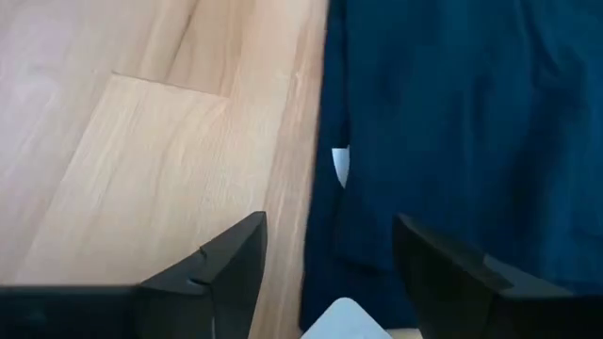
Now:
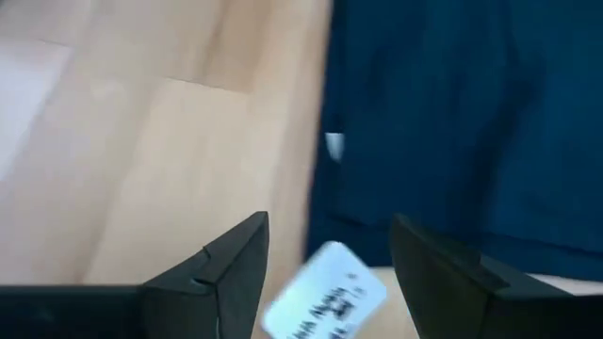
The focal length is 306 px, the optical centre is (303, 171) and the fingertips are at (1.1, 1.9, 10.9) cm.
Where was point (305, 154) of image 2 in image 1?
[302, 177]
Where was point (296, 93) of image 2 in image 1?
[288, 98]
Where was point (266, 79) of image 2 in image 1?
[249, 80]
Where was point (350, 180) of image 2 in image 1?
[357, 207]
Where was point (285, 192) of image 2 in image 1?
[275, 231]
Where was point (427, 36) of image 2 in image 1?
[443, 32]
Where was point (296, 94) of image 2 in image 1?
[288, 99]
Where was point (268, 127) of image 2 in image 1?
[251, 141]
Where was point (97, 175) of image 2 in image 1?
out of view
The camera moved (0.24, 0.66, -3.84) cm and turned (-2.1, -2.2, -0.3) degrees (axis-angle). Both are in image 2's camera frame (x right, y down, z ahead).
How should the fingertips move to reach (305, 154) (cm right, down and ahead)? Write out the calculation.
In image 1: (302, 177)
Lens distortion: small
Corrected for the turn = (302, 177) rotated by (2.1, 2.2, 0.3) degrees = (314, 166)
Parallax in y = 166 − 154 = 12 px
Pixels from centre = 166 − 171 = -5 px
Depth = (focal length × move down − pixels from centre × move ahead) ÷ parallax = (306 × 0.66 − (-5) × (-3.84)) ÷ 12 = (201.96 − 19.2) ÷ 12 = 182.76 ÷ 12 = 15.2 cm
Right of the camera = (x − centre x) × depth ÷ focal length = (305 − 303) × 15.2 ÷ 306 = 0.1 cm
Down from the camera = (y − centre y) × depth ÷ focal length = (154 − 171) × 15.2 ÷ 306 = -0.8 cm
Offset = (right, down, depth) − fingertips = (0.1, -0.8, 15.2) − (1.1, 1.9, 10.9) = (-1.0, -2.7, 4.3) cm
Between the fingers? no
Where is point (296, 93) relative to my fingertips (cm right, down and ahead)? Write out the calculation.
In image 1: (288, 98)
Lens distortion: small
Corrected for the turn = (288, 98) rotated by (2.1, 2.2, 0.3) degrees = (300, 86)
Parallax in y = 86 − 93 = -7 px, too small to triangulate
Estimated depth ≈ 16.9 cm
Right of the camera = (x − centre x) × depth ÷ focal length = (296 − 303) × 16.9 ÷ 306 = -0.4 cm
Down from the camera = (y − centre y) × depth ÷ focal length = (93 − 171) × 16.9 ÷ 306 = -4.3 cm
Offset = (right, down, depth) − fingertips = (-0.4, -4.3, 16.9) − (1.1, 1.9, 10.9) = (-1.5, -6.2, 6.0) cm
Between the fingers? no
